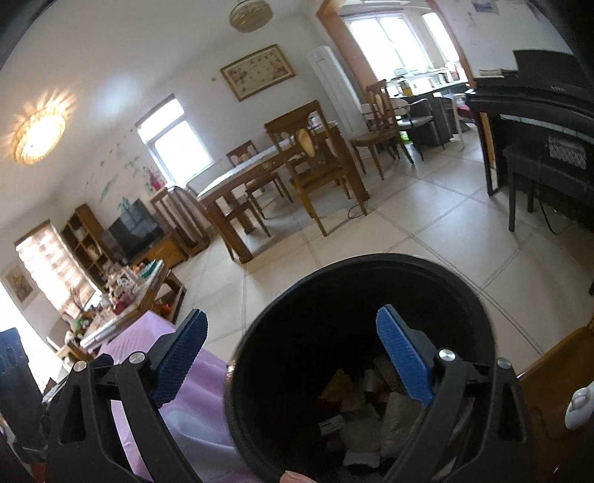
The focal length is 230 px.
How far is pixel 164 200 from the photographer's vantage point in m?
3.07

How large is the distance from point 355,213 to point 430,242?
814mm

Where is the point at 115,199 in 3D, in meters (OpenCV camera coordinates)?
(-3.102, -0.884, 3.116)

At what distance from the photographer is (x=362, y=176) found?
2.49 m

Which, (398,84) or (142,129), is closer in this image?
(398,84)

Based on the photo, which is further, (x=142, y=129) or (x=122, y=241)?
(x=122, y=241)

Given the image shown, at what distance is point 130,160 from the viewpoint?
2911 millimetres

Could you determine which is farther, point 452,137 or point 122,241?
point 122,241

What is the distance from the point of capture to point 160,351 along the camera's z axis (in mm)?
71

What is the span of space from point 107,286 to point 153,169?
198.7cm

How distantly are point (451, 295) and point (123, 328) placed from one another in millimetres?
2307

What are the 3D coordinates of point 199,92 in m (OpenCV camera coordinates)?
(-1.382, -2.366, 2.661)

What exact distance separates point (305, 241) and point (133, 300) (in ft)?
5.42

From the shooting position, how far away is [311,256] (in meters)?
1.73

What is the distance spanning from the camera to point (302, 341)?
302 mm

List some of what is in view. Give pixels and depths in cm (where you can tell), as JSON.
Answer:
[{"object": "black piano", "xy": [538, 122]}, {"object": "tiled floor", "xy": [427, 237], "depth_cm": 124.4}, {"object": "purple cloth", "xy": [203, 384]}, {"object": "dining table", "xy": [260, 174], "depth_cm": 184.4}, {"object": "black trash bin", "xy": [356, 356]}]

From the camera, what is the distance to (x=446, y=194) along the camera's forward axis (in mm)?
1459

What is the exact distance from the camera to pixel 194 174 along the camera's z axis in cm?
324.6
